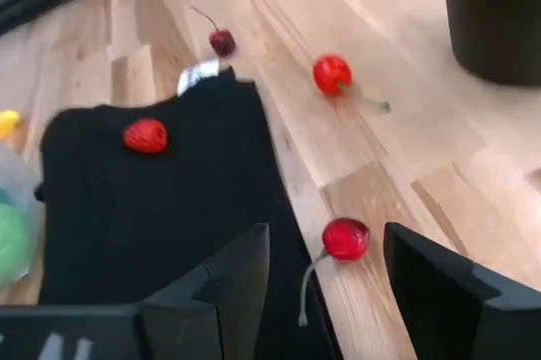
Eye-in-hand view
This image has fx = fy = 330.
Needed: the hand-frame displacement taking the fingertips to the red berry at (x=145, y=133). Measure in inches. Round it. 5 inches to the left, 0 inches up and 5 inches forward from the fingertips.
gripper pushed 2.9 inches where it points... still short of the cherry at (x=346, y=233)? no
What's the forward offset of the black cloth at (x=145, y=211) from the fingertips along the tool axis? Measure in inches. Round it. 3 inches from the fingertips.
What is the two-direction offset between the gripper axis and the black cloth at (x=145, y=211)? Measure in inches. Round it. Aligning the claw with the black cloth at (x=145, y=211) in the gripper's frame takes 4 inches to the left and 1 inch down.
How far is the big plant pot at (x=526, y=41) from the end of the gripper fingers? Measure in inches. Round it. About 5 inches.
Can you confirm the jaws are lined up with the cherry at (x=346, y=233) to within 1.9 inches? yes
